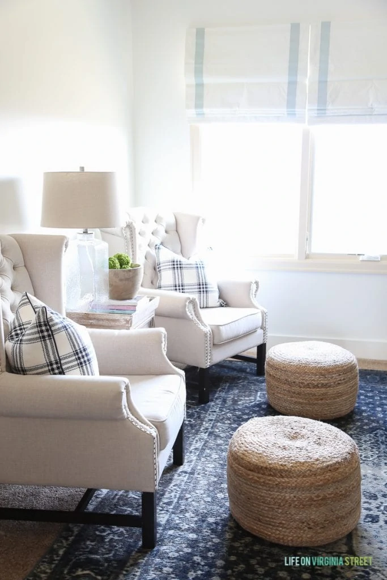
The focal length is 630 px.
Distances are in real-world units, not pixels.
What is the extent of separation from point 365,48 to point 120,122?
1672mm

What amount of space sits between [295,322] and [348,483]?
2.40 metres

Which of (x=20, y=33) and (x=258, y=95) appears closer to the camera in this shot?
(x=20, y=33)

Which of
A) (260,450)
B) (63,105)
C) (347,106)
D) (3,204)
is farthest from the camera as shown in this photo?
(347,106)

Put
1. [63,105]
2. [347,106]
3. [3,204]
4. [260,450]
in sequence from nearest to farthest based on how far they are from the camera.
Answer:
[260,450]
[3,204]
[63,105]
[347,106]

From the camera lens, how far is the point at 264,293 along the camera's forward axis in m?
4.55

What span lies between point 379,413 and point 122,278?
1.54 m

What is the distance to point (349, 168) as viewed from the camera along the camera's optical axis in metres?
4.29

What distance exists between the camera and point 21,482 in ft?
7.13

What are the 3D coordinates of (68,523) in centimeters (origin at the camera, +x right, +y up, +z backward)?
(-47, -88, -235)

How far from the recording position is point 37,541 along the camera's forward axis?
7.33 ft

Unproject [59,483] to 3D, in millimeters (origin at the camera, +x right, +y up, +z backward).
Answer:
(-462, -671, -2164)

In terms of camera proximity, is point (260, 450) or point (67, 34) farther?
point (67, 34)

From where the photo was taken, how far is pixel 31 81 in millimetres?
3045

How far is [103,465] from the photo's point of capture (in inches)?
83.7

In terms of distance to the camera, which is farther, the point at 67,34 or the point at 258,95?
the point at 258,95

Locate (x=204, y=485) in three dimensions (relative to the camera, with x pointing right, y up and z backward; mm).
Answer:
(45, -820, -2629)

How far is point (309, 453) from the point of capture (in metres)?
2.21

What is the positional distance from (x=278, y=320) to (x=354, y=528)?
7.76 feet

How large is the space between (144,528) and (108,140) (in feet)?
8.61

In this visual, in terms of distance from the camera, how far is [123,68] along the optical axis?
429 cm

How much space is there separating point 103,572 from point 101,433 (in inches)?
17.7

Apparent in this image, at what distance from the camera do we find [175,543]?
7.29 ft
